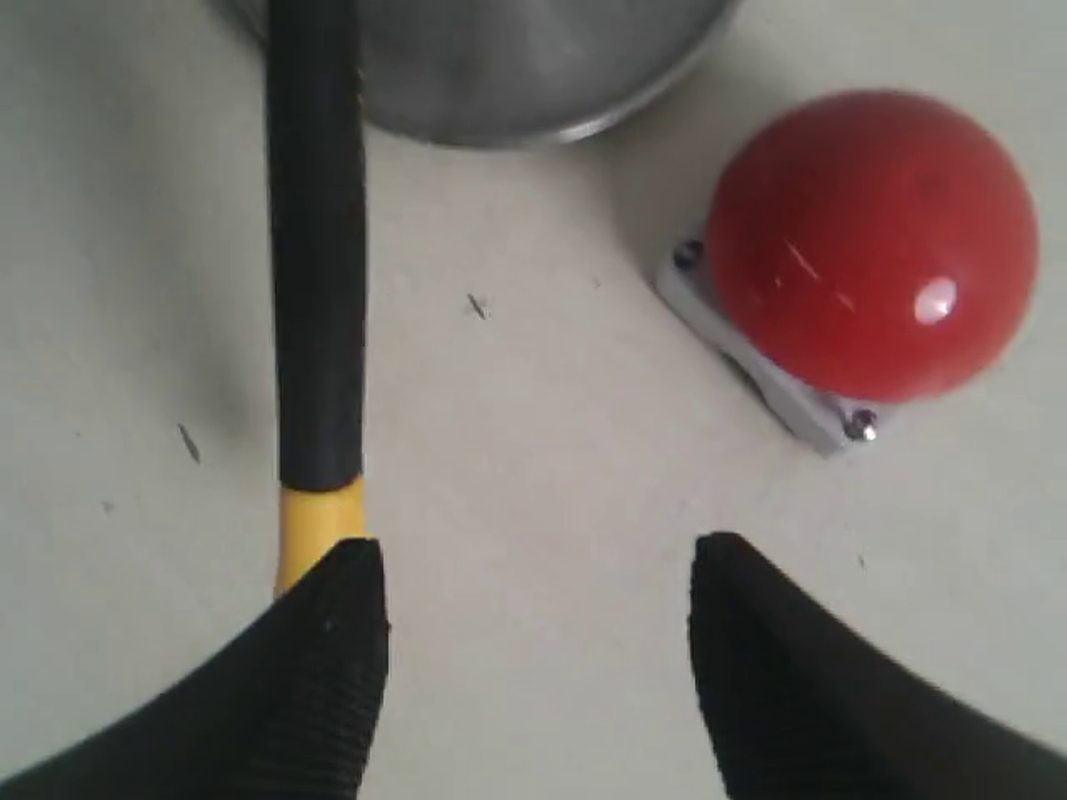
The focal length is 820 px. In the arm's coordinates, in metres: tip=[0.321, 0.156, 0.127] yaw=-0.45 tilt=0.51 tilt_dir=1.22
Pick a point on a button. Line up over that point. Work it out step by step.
Button: at (872, 247)
Spot straight below the gripper: (549, 542)
Gap right in the image ~ 0.082 m
Gap up in the image ~ 0.079 m
Image right, in the arm's axes = (cos(yaw), sin(yaw)) = (cos(-0.45), sin(-0.45)) = (0.900, -0.435)
Image up, in the arm's axes = (-sin(yaw), cos(yaw)) = (0.435, 0.900)
Move = gap right * image right + gap up * image up = 0.082 * (0.900, -0.435) + 0.079 * (0.435, 0.900) = (0.108, 0.035) m
Target = tip + move = (0.321, 0.156) + (0.108, 0.035) = (0.429, 0.191) m
Length of the move = sqrt(0.108**2 + 0.035**2) = 0.114 m
Lined up before moving (within 0.02 m)? 0.114 >= 0.02, so no
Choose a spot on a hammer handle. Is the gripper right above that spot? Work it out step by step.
Hammer handle: at (317, 249)
Spot straight below the gripper: (549, 542)
Gap right in the image ~ -0.052 m
Gap up in the image ~ 0.068 m
Image right, in the arm's axes = (cos(yaw), sin(yaw)) = (cos(-0.45), sin(-0.45)) = (0.900, -0.435)
Image up, in the arm's axes = (-sin(yaw), cos(yaw)) = (0.435, 0.900)
Move = gap right * image right + gap up * image up = -0.052 * (0.900, -0.435) + 0.068 * (0.435, 0.900) = (-0.017, 0.084) m
Target = tip + move = (0.321, 0.156) + (-0.017, 0.084) = (0.304, 0.240) m
Length of the move = sqrt((-0.017)**2 + 0.084**2) = 0.086 m
Lined up (within 0.02 m)? 0.086 >= 0.02, so no
